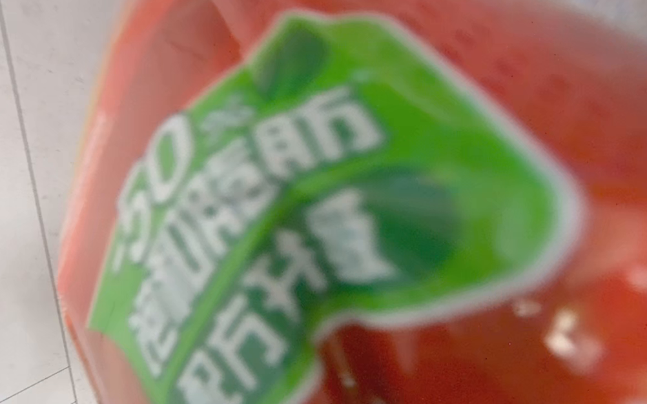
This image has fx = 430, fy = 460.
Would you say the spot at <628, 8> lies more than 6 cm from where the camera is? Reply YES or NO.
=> YES
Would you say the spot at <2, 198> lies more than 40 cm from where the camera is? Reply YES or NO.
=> NO
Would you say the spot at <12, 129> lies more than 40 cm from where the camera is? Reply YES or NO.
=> NO
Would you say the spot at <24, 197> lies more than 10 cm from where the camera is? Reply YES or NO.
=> YES
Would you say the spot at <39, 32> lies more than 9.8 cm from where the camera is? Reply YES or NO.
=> YES
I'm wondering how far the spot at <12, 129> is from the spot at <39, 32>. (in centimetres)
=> 5.2 cm
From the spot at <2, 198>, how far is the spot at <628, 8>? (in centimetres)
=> 27.3 cm
